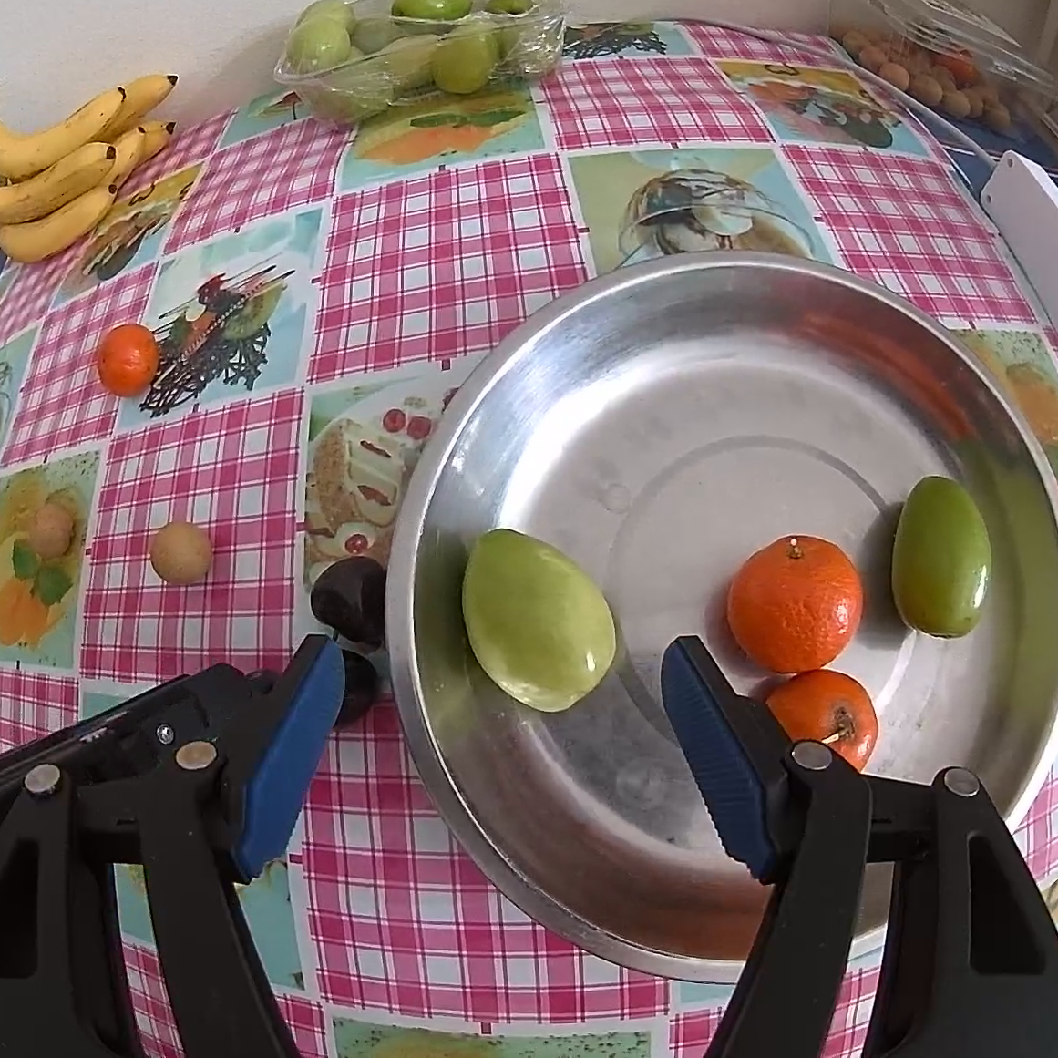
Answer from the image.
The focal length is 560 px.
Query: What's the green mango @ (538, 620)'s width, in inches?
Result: approximately 2.0 inches
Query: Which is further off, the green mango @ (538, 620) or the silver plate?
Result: the silver plate
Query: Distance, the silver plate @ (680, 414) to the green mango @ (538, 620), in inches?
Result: approximately 3.8 inches
